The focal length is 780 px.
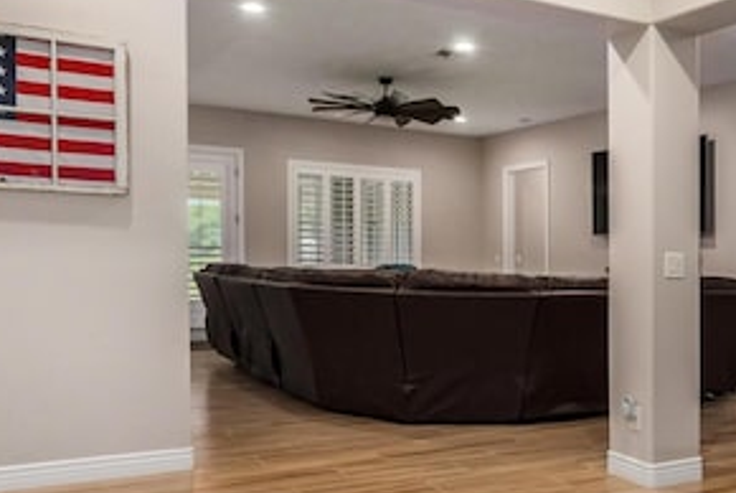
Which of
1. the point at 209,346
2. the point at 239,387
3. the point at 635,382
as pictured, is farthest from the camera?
the point at 209,346

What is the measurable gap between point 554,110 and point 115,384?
615cm

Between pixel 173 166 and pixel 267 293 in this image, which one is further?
pixel 267 293

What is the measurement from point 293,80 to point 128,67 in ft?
12.3

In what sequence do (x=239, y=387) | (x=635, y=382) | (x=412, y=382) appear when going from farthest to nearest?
(x=239, y=387) > (x=412, y=382) > (x=635, y=382)

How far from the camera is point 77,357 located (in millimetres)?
3953

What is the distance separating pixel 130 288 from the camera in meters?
4.06

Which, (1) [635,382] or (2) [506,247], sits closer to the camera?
(1) [635,382]

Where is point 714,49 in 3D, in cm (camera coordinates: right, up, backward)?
(274, 156, -588)

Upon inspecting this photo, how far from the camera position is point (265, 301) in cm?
586

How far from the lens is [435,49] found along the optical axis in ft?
21.1

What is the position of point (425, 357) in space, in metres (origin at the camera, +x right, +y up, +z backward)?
(0.38, -0.71, -5.00)

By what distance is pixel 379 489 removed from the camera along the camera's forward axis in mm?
3682

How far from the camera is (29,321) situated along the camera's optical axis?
3872mm

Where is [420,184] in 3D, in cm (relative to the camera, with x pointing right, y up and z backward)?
(71, 81, -1022)

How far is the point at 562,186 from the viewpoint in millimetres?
9221

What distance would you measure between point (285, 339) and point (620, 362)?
9.07ft

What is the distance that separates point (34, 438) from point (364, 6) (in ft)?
10.9

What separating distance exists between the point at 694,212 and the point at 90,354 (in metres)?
3.01

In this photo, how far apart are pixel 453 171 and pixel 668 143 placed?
6.94 meters

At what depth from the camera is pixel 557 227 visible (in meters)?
9.28

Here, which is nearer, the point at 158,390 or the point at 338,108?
the point at 158,390

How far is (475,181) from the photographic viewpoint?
10.6 meters
